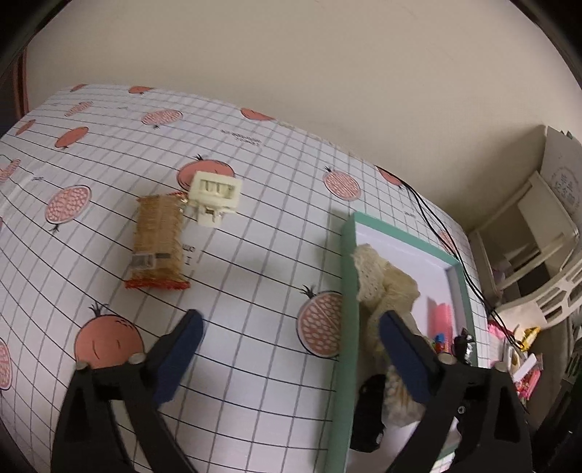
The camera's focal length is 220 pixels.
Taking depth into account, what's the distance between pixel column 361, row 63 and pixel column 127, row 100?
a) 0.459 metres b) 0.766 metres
a
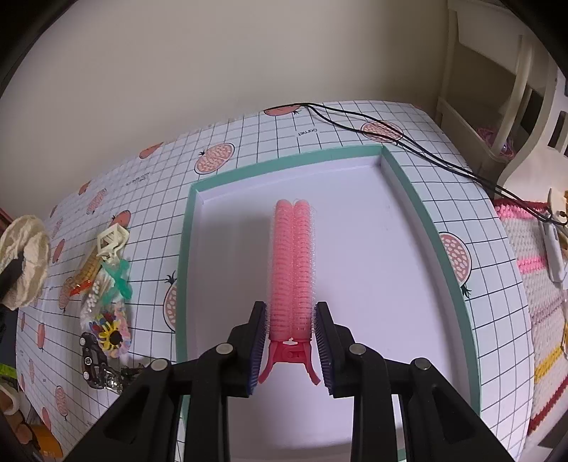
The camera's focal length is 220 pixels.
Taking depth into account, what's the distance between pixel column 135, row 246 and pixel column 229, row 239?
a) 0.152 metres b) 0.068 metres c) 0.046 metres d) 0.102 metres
a
